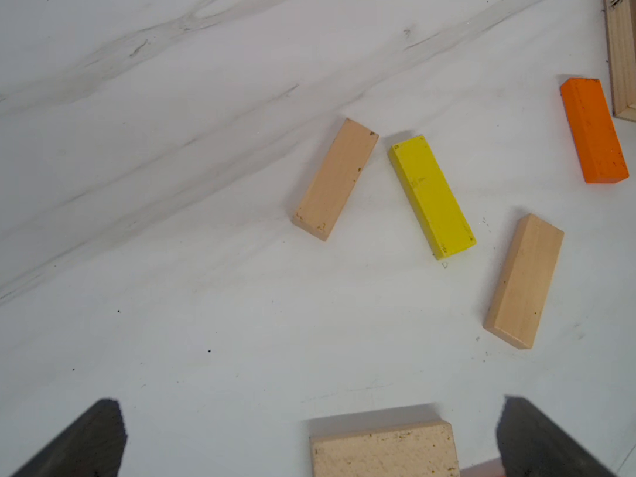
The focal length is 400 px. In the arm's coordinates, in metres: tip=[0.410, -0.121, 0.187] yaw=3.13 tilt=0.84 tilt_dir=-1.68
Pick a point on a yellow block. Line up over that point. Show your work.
Yellow block: at (437, 210)
Spot straight below the gripper: (286, 386)
Offset right in the image ≈ 0.109 m
Offset up in the image ≈ 0.111 m
Image right, in the arm's axes = (cos(yaw), sin(yaw)) = (cos(3.13), sin(3.13)) = (-1.000, 0.012)
Image up, in the arm's axes = (-sin(yaw), cos(yaw)) = (-0.012, -1.000)
Move = offset right × image right + offset up × image up = 0.109 × (-1.000, 0.012) + 0.111 × (-0.012, -1.000) = (-0.110, -0.110) m
Goal = tip + move = (0.410, -0.121) + (-0.110, -0.110) = (0.300, -0.231) m
Length of the move = √((-0.110)² + (-0.110)²) = 0.156 m
Lined up before moving (within 0.02 m)? 0.156 ≥ 0.02, so no
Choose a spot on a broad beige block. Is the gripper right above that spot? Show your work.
Broad beige block: at (402, 456)
Spot straight below the gripper: (286, 386)
Offset right in the image ≈ 0.070 m
Offset up in the image ≈ -0.036 m
Image right, in the arm's axes = (cos(yaw), sin(yaw)) = (cos(3.13), sin(3.13)) = (-1.000, 0.012)
Image up, in the arm's axes = (-sin(yaw), cos(yaw)) = (-0.012, -1.000)
Move = offset right × image right + offset up × image up = 0.070 × (-1.000, 0.012) + (-0.036) × (-0.012, -1.000) = (-0.070, 0.037) m
Goal = tip + move = (0.410, -0.121) + (-0.070, 0.037) = (0.340, -0.084) m
Length of the move = √((-0.070)² + 0.037²) = 0.079 m
Lined up (within 0.02 m)? 0.079 ≥ 0.02, so no
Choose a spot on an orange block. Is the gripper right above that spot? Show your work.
Orange block: at (582, 92)
Spot straight below the gripper: (286, 386)
Offset right in the image ≈ 0.251 m
Offset up in the image ≈ 0.215 m
Image right, in the arm's axes = (cos(yaw), sin(yaw)) = (cos(3.13), sin(3.13)) = (-1.000, 0.012)
Image up, in the arm's axes = (-sin(yaw), cos(yaw)) = (-0.012, -1.000)
Move = offset right × image right + offset up × image up = 0.251 × (-1.000, 0.012) + 0.215 × (-0.012, -1.000) = (-0.254, -0.212) m
Goal = tip + move = (0.410, -0.121) + (-0.254, -0.212) = (0.156, -0.333) m
Length of the move = √((-0.254)² + (-0.212)²) = 0.331 m
Lined up (within 0.02 m)? 0.331 ≥ 0.02, so no
